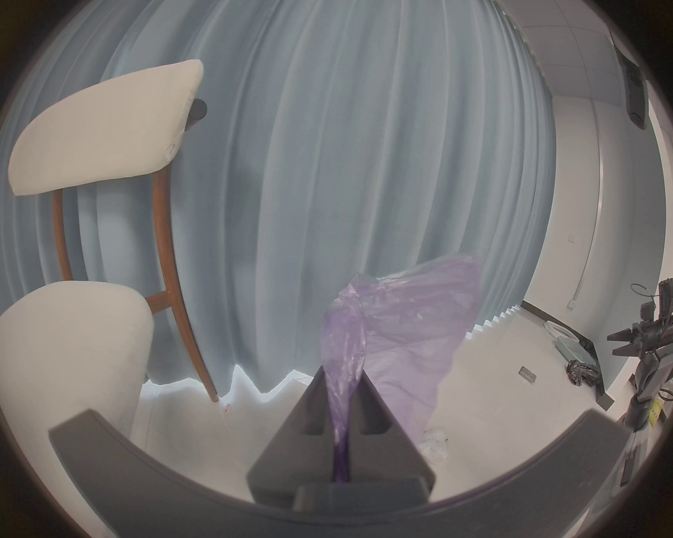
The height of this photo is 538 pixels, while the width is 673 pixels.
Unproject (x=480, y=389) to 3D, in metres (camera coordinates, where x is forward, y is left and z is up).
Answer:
(0.581, -0.641, -0.536)

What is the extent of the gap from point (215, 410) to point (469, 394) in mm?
946

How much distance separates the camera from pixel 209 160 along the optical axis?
10.85 inches

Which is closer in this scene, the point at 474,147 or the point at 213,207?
the point at 213,207

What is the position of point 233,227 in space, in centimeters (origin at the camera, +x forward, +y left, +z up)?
(36.3, 22.8, 9.3)

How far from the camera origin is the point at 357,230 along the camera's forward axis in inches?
14.95

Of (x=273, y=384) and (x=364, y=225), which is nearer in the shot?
(x=364, y=225)

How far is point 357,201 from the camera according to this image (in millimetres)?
364

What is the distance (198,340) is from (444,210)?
786 mm

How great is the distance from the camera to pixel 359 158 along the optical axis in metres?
0.337

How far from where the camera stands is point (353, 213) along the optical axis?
1.229 ft

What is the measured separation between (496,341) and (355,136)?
1418mm

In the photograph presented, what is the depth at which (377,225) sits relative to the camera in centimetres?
49.3

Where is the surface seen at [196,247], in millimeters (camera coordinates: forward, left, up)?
(300, 274, 44)

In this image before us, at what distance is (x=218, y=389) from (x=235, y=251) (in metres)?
0.403

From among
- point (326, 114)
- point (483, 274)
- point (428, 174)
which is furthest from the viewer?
point (483, 274)

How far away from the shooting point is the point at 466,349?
0.847m

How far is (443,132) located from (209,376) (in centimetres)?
88.3

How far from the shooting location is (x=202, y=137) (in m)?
0.236

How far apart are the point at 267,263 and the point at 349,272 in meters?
0.180

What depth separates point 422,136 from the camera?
1.230ft

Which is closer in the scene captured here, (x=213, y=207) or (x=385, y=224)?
(x=213, y=207)

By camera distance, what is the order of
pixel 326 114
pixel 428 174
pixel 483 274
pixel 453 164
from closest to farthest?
pixel 326 114 < pixel 428 174 < pixel 453 164 < pixel 483 274
